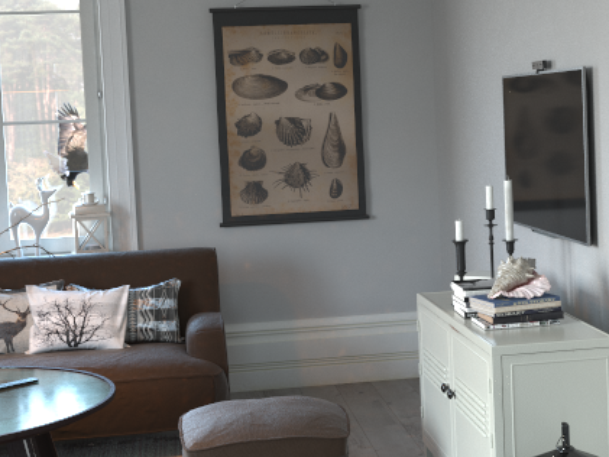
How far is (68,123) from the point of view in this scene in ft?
22.0

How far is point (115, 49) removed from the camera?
6.64 m

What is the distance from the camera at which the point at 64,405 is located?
14.8 ft

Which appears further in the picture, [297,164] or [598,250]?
[297,164]

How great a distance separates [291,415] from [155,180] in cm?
263

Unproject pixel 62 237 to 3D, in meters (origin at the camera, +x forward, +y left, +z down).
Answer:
(6.75, 1.24, 0.05)

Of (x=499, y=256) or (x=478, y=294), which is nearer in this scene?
(x=478, y=294)

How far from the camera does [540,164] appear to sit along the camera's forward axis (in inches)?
188

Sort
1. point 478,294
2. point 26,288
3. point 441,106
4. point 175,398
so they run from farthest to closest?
1. point 441,106
2. point 26,288
3. point 175,398
4. point 478,294

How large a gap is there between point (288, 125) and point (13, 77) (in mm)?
1414

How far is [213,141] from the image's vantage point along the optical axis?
266 inches

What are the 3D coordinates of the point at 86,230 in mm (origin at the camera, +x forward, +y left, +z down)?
(6547, 1088, 9)

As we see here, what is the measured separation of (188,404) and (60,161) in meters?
1.80

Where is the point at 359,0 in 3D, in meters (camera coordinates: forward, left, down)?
(6.76, -0.29, -1.21)

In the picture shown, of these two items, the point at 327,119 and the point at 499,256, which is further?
the point at 327,119

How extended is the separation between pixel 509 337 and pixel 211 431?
3.54ft

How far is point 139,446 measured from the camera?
5.80m

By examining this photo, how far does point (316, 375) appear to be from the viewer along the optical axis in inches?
270

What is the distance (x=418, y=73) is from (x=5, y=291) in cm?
242

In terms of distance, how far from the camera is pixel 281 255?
6.84 m

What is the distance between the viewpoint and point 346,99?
676 cm

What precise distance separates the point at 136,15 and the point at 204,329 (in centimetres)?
186

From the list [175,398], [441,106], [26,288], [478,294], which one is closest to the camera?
[478,294]
